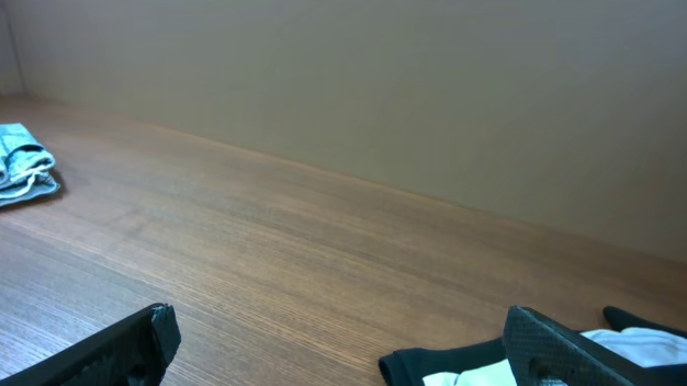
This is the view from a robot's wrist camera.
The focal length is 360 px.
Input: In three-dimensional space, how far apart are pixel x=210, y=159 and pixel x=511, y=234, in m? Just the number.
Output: 0.523
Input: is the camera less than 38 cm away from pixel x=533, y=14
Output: Nope
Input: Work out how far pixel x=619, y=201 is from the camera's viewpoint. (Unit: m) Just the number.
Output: 0.532
